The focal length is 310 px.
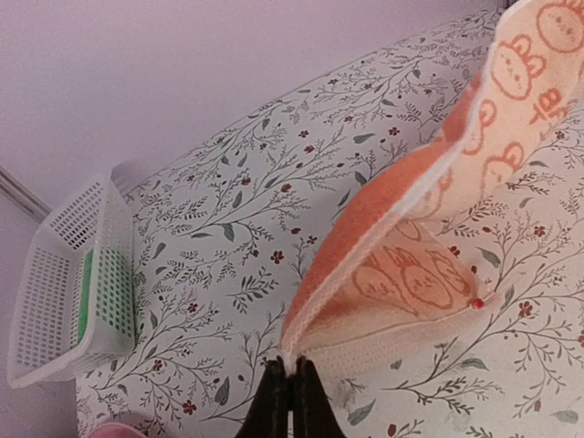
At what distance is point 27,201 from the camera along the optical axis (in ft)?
1.628

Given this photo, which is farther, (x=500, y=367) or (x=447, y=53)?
(x=447, y=53)

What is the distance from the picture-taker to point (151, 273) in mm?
436

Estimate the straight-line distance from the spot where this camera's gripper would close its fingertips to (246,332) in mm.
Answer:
249

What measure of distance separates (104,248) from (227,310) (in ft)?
0.638

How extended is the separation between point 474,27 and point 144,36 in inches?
24.99

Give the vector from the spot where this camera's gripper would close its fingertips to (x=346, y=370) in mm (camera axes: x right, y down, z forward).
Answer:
(53, 93, 170)

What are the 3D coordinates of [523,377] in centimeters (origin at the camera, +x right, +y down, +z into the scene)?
(20.3, 14.1, 19.2)

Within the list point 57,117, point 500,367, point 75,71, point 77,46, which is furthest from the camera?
point 57,117

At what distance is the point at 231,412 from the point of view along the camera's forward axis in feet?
0.903

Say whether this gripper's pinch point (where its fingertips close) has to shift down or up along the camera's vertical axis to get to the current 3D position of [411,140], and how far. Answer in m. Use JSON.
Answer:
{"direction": "up", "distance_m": 0.152}

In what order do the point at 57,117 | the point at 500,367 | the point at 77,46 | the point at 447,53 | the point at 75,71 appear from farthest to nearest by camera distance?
the point at 447,53 > the point at 57,117 > the point at 75,71 > the point at 77,46 > the point at 500,367

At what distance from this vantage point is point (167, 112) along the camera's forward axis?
0.517 m

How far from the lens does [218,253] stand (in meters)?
0.406

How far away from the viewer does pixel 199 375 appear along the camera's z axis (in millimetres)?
313

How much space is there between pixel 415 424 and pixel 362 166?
0.306m

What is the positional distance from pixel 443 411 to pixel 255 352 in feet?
0.646

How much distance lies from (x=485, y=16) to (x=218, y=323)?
2.597 feet

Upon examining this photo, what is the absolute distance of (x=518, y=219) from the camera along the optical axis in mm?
272

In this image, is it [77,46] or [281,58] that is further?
[281,58]

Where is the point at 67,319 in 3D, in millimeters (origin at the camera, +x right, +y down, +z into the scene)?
(-409, 193, 449)

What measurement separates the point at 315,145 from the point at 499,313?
1.091ft

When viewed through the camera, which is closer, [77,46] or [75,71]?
[77,46]

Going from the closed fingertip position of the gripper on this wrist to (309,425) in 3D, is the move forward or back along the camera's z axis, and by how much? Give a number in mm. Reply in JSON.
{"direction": "back", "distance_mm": 35}

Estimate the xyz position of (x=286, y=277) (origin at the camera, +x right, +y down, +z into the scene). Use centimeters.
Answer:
(-0.3, 7.1, 34.6)

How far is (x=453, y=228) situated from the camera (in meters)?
0.300

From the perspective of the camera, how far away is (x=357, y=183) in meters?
0.383
